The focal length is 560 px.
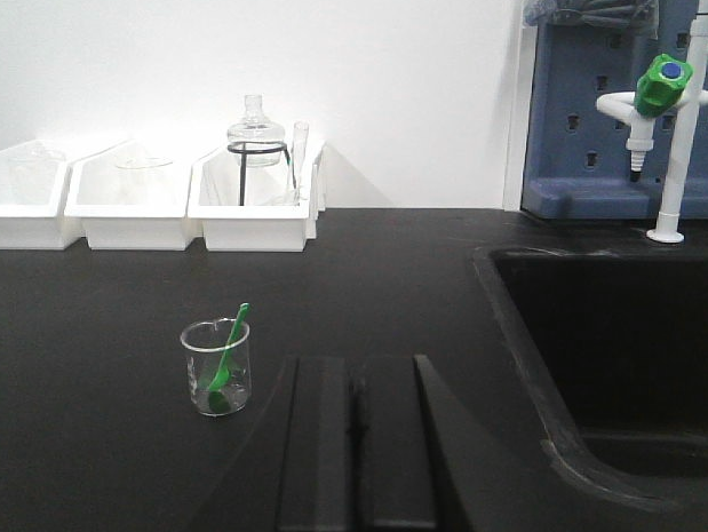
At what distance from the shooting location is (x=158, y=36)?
0.84 metres

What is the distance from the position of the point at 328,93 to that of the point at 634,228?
485mm

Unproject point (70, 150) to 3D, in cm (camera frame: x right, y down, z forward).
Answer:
(-45.0, -18.4, 89.8)

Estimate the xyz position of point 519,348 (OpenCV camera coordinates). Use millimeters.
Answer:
(151, 75, 514)

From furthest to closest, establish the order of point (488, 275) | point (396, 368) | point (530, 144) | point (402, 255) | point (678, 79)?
point (530, 144) → point (402, 255) → point (488, 275) → point (678, 79) → point (396, 368)

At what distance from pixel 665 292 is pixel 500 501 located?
732 millimetres

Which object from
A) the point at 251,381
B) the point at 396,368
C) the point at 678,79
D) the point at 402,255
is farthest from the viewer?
the point at 402,255

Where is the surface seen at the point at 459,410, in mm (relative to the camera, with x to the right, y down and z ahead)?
(19, 25, 100)

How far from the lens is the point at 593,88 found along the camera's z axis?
2.658ft

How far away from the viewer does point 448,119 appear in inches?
34.13

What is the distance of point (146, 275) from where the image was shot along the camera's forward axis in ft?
2.20

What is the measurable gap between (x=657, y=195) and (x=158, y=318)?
0.68 metres

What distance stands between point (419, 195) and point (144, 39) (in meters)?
0.48

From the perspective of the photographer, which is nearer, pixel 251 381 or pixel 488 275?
pixel 251 381

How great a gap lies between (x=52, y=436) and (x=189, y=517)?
139mm

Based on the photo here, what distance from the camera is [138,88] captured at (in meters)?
0.87

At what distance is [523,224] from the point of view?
0.82 m

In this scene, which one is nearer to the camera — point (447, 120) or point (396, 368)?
point (396, 368)

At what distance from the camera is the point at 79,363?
49.8cm

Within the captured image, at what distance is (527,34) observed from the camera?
0.81m

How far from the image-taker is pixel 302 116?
0.88 meters

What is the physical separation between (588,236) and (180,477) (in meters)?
0.61

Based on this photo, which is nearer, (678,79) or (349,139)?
(678,79)
